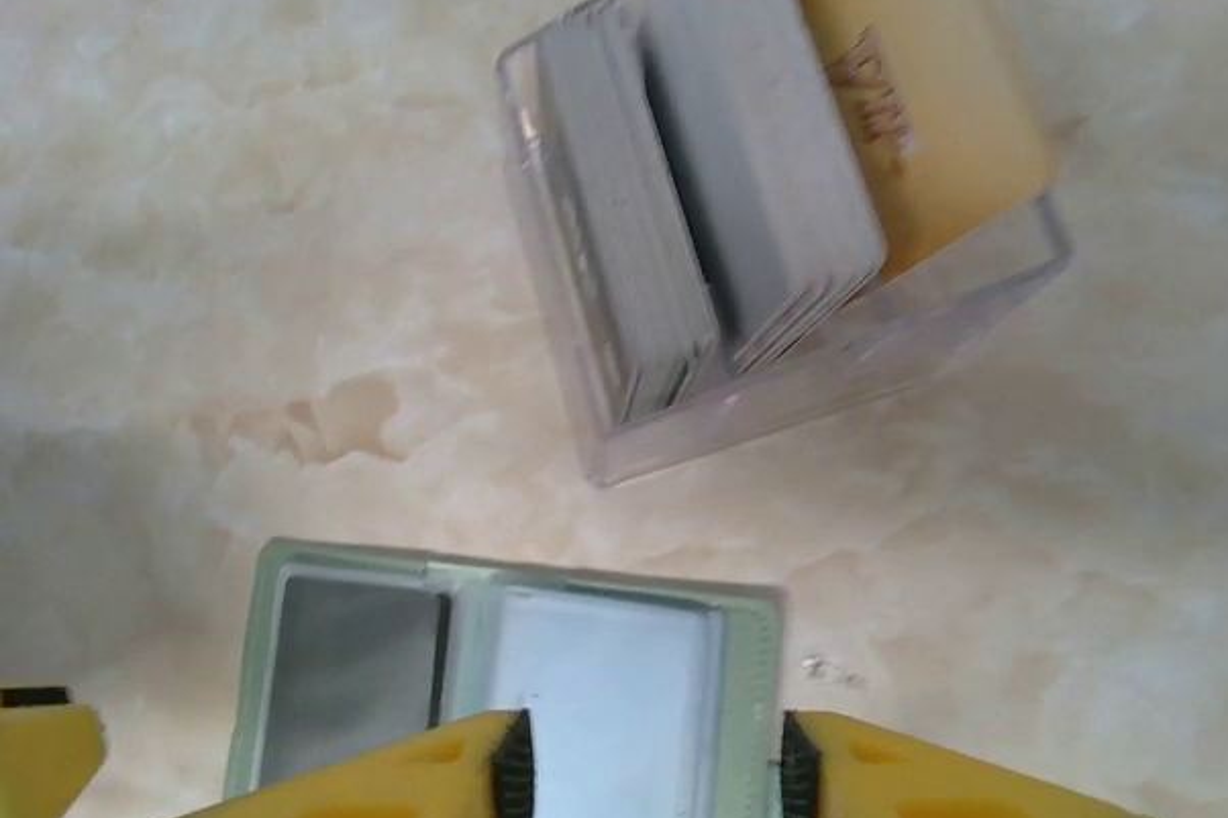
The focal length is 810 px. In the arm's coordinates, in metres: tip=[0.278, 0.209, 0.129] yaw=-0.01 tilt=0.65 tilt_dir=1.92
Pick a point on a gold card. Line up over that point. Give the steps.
Gold card: at (941, 117)
Going straight down, the gripper lands at: (774, 649)
Error right in the picture ≈ 0.042 m
Error up in the picture ≈ 0.107 m
Picture right, in the arm's axes = (cos(yaw), sin(yaw)) = (cos(-0.01), sin(-0.01)) = (1.000, -0.010)
Picture up, in the arm's axes = (-sin(yaw), cos(yaw)) = (0.010, 1.000)
Move = error right · picture right + error up · picture up = 0.042 · (1.000, -0.010) + 0.107 · (0.010, 1.000) = (0.043, 0.107) m
Target = tip + move = (0.278, 0.209) + (0.043, 0.107) = (0.321, 0.316) m
Distance to move = √(0.043² + 0.107²) = 0.115 m
Lined up before moving (within 0.02 m)? 0.115 ≥ 0.02, so no
